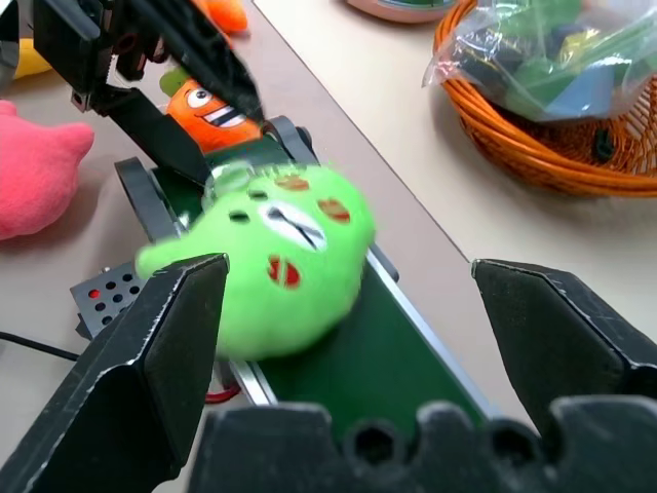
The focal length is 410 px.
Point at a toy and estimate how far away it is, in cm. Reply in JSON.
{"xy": [293, 230], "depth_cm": 18.3}
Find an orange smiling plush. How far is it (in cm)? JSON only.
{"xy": [213, 123], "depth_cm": 30.1}
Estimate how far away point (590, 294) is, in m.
0.07
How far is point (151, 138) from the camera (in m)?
0.22
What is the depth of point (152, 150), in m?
0.22
